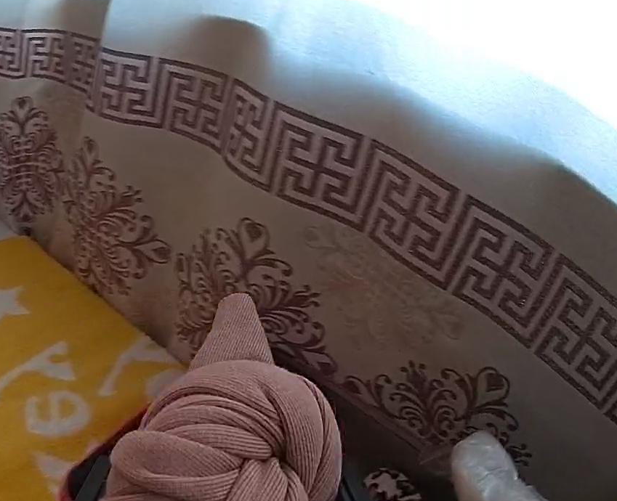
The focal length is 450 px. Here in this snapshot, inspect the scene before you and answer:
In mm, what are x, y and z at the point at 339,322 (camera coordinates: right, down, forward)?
(18, 42, 263)

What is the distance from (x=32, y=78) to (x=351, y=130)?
1.017 ft

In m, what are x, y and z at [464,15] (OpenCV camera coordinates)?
(0.076, -0.112, 0.180)

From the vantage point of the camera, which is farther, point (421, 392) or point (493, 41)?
point (421, 392)

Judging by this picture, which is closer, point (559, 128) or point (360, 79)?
point (559, 128)

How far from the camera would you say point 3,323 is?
0.290m

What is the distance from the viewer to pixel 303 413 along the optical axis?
92mm

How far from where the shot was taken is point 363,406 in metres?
0.273

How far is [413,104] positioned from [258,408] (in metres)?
0.162

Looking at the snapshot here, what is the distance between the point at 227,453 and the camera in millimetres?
79

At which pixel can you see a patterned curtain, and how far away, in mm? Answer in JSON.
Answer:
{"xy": [364, 186], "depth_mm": 226}

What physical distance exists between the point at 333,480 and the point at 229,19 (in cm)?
24.8

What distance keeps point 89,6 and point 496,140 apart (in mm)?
313

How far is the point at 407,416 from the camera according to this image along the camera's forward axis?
25.9 centimetres

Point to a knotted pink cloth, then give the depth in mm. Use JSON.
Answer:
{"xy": [224, 476], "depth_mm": 76}

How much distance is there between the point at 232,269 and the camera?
0.898 ft

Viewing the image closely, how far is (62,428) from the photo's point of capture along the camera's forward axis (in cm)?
23.2

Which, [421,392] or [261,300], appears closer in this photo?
[421,392]

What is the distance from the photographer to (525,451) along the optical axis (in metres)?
0.216
